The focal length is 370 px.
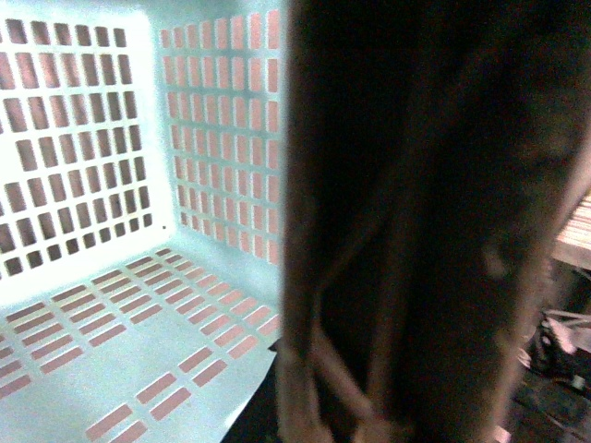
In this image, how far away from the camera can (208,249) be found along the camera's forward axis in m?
0.333

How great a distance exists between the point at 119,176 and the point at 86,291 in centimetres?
9.7

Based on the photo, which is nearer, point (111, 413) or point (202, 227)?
point (111, 413)

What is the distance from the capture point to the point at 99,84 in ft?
0.899

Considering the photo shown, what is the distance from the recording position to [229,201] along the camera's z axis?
0.988 feet

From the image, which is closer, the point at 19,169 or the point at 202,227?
the point at 19,169

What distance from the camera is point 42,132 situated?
255mm

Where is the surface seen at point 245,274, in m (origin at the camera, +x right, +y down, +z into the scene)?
(-0.042, 0.041, 0.314)

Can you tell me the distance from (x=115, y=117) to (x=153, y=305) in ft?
0.501

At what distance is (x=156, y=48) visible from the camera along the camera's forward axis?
28.2cm

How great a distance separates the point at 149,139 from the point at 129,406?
20.7 cm

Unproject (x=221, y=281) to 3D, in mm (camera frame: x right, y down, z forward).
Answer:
(-65, 48, 325)

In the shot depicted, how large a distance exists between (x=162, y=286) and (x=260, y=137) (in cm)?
15.1

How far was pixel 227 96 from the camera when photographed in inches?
10.49

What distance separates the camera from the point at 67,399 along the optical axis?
0.718 feet

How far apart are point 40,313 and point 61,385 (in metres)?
0.070

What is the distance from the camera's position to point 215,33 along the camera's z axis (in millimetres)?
253

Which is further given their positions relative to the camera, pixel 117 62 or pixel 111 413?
pixel 117 62

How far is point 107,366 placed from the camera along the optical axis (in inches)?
9.49

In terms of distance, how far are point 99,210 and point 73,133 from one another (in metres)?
0.065

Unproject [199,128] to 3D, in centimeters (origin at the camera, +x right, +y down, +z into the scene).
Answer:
(-7.5, -7.8, 29.2)
